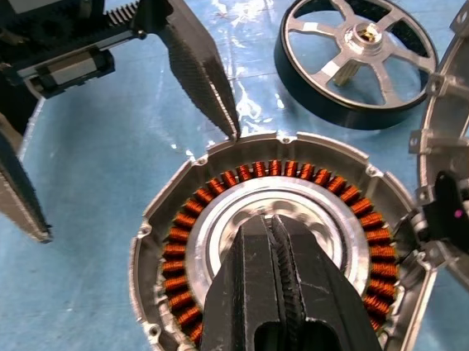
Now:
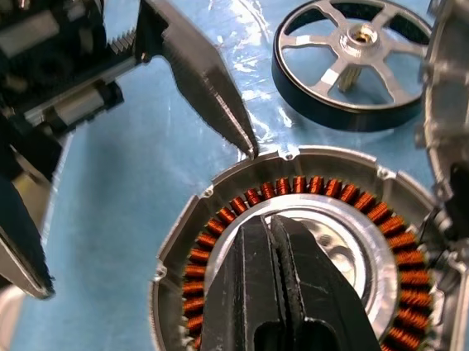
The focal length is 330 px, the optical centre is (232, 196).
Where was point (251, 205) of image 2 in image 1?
[241, 180]
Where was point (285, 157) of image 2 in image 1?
[282, 140]
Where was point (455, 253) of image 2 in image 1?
[423, 253]
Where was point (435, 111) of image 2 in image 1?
[434, 120]
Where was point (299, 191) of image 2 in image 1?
[289, 174]
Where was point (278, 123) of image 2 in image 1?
[271, 105]
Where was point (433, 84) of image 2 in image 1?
[438, 95]
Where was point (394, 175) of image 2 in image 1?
[381, 174]
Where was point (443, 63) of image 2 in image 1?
[453, 77]
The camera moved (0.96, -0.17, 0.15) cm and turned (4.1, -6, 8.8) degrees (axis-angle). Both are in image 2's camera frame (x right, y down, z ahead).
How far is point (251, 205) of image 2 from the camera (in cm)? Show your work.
Match in image 1: (241, 180)
Lens distortion: small
With the camera's turn undone = (241, 180) rotated by (-4.1, 6, -8.8) degrees = (275, 200)
Parallax in x = 275 - 251 = 24 px
Pixels from centre = 275 - 232 = 43 px
Depth = (focal length * move right - pixels from centre * move ahead) / parallax = (330 * 0.96 - 43 * 0.15) / 24 = (316.8 - 6.45) / 24 = 310.35 / 24 = 12.9 cm
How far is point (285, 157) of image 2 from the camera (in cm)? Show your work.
Match in image 1: (282, 140)
Lens distortion: small
With the camera's turn undone = (282, 140) rotated by (-4.1, 6, -8.8) degrees = (310, 153)
Parallax in x = 310 - 285 = 25 px
Pixels from centre = 310 - 232 = 78 px
Depth = (focal length * move right - pixels from centre * move ahead) / parallax = (330 * 0.96 - 78 * 0.15) / 25 = (316.8 - 11.7) / 25 = 305.1 / 25 = 12.2 cm
